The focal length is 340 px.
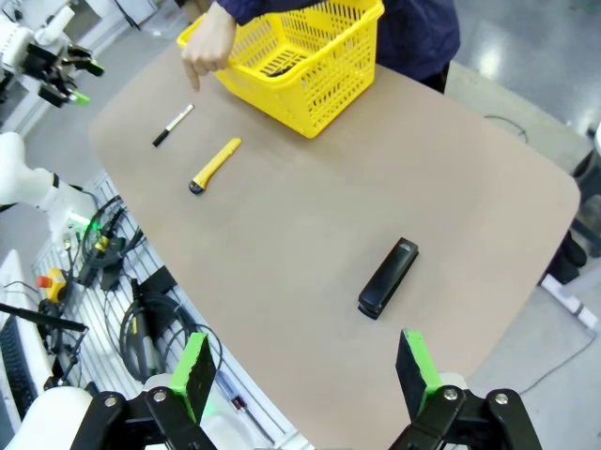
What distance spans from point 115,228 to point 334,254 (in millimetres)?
590

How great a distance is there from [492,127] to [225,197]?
520mm

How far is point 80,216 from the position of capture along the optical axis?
2.672ft

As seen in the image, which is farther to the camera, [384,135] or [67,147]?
[67,147]

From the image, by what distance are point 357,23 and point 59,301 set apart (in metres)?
0.897

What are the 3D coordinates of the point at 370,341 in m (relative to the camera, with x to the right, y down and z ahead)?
(0.109, 0.152, 0.467)

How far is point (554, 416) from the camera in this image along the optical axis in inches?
32.46

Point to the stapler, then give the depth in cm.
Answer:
(387, 277), 43.8 cm

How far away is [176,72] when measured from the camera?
0.950m

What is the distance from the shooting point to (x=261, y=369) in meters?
0.521

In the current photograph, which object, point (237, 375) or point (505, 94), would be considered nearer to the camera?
point (237, 375)

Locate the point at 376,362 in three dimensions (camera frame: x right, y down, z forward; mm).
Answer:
(116, 180, 454)

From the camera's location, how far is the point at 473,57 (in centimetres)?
154.3

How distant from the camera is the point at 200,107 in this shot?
32.99 inches

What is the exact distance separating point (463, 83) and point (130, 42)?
10.377 feet

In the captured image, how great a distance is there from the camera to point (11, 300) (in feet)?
2.545

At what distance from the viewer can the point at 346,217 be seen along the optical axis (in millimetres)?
552

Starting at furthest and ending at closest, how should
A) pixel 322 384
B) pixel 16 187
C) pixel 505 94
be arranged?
pixel 505 94 > pixel 16 187 > pixel 322 384
